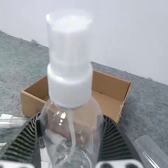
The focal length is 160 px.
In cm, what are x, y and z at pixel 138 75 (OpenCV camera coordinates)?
(16.1, -2.4, 47.5)

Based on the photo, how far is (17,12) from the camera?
0.553 m

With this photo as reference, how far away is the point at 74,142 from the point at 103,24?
0.403m

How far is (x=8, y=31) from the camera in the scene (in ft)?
2.031

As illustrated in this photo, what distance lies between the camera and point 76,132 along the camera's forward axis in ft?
0.339

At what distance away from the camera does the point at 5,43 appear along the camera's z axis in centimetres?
55.1

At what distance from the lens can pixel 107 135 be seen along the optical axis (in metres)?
0.101

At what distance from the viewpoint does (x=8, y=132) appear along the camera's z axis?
0.253 m

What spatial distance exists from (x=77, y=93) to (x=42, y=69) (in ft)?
1.190

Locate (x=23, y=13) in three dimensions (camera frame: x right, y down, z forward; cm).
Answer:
(-21.1, -24.6, 54.6)

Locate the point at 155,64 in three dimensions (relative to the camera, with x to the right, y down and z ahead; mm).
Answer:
(196, -53, 440)

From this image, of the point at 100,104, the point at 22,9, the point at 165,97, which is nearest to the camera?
the point at 100,104

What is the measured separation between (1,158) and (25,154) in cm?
1.2

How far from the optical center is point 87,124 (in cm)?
10.4

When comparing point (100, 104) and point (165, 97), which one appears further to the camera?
point (165, 97)

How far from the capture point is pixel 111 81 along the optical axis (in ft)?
1.166

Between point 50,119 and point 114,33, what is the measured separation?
396 mm

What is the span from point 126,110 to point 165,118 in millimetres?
80

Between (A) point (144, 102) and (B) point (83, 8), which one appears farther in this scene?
(B) point (83, 8)

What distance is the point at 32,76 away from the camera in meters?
0.399

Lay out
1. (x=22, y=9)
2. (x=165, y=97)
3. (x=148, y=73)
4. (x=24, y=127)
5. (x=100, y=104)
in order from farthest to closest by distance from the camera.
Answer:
1. (x=22, y=9)
2. (x=148, y=73)
3. (x=165, y=97)
4. (x=100, y=104)
5. (x=24, y=127)

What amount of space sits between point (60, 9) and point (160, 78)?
35.6 centimetres

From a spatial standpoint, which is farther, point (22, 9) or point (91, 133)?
point (22, 9)
